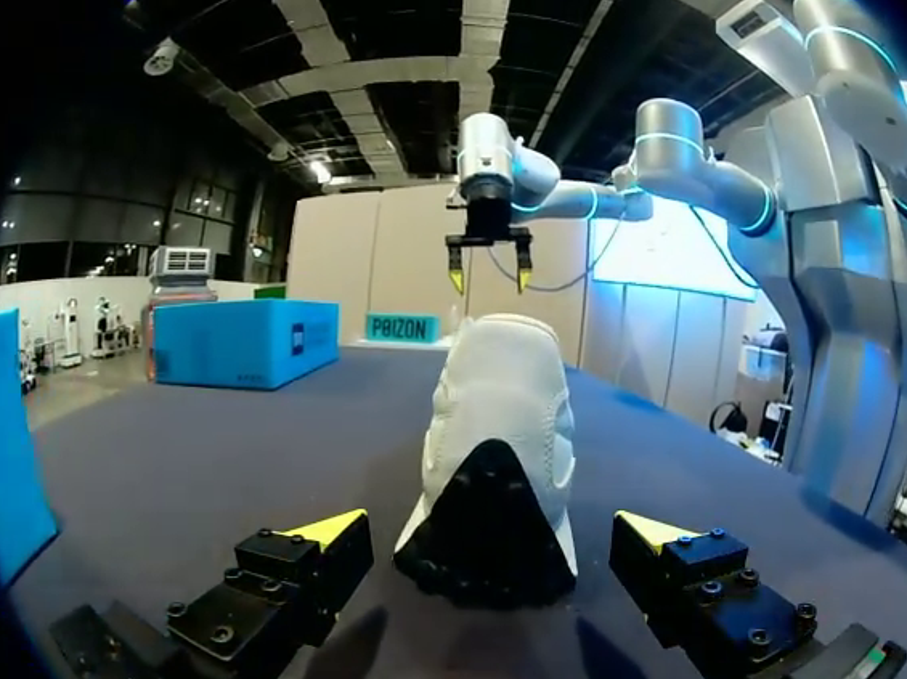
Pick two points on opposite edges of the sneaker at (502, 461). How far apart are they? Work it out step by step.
Actual span ≈ 6.4 cm
Endpoints: (422, 461), (573, 461)
Apparent span = 573 − 422 = 151 px
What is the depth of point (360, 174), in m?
5.351
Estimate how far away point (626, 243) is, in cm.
182.8
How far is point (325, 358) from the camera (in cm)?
69.3
